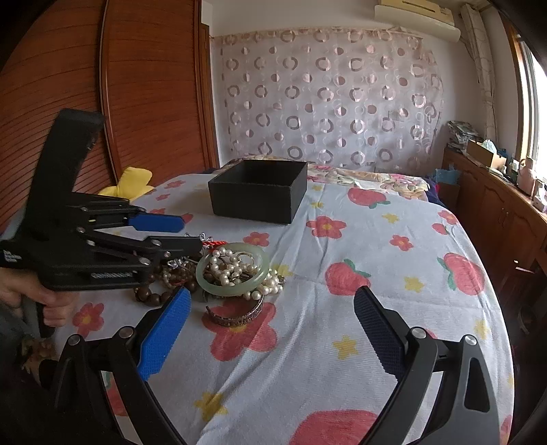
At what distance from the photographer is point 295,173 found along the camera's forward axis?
0.37 meters

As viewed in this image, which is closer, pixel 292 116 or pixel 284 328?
pixel 284 328

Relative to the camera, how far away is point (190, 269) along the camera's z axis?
0.687 ft

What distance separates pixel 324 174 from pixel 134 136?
111.2cm

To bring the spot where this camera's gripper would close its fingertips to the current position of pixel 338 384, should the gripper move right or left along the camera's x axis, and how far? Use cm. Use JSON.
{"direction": "right", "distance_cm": 4.6}

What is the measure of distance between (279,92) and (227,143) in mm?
836

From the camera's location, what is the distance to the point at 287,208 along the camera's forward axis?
0.28 m

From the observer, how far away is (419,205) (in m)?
0.33

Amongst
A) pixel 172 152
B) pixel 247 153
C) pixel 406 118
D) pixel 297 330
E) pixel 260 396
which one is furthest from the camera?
pixel 247 153

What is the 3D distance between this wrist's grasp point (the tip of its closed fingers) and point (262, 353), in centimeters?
6.2

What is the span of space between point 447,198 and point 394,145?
0.73 meters

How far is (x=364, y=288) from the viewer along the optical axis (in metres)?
0.10

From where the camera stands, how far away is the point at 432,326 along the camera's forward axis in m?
0.14

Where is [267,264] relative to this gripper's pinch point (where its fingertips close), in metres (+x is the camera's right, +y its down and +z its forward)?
(-0.006, -0.005, 0.070)

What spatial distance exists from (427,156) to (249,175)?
2.08 m

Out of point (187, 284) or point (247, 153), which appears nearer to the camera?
point (187, 284)

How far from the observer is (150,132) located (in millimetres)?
866

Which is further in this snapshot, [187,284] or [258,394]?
[187,284]

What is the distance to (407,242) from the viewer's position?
245 mm

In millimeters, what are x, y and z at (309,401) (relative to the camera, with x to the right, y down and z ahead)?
(25, 117, 109)

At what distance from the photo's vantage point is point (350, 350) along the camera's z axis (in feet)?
0.46

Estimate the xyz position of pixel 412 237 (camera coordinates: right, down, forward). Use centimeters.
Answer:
(20.1, 0.9, 25.4)

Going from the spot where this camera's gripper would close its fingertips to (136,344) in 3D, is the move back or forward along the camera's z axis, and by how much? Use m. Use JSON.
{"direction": "back", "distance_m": 0.070}

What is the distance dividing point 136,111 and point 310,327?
1109 millimetres

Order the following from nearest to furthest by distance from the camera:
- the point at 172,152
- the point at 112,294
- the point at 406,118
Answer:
1. the point at 112,294
2. the point at 172,152
3. the point at 406,118

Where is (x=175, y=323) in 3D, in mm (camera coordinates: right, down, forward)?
(-47, 44, 86)

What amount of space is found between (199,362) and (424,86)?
235.6cm
